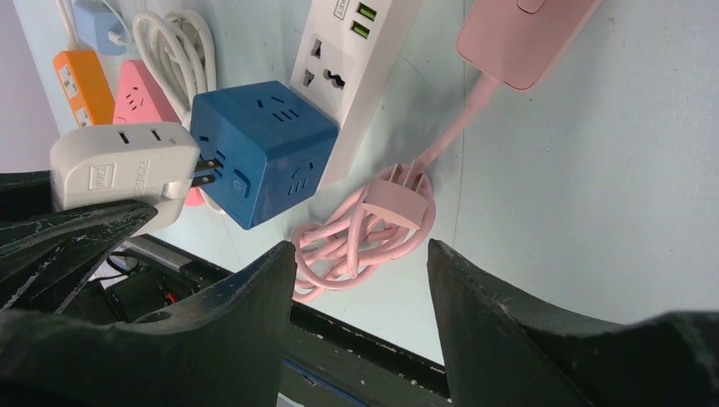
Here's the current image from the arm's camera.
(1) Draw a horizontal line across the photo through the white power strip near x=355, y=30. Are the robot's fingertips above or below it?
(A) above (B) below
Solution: (B)
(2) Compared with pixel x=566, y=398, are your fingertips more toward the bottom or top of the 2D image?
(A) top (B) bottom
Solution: (A)
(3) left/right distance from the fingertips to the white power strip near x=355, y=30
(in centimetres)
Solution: Left by 0.3cm.
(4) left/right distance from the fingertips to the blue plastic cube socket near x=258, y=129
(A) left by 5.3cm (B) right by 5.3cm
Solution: (A)
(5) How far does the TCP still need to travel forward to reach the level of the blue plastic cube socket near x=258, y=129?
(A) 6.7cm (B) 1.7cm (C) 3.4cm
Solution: (A)
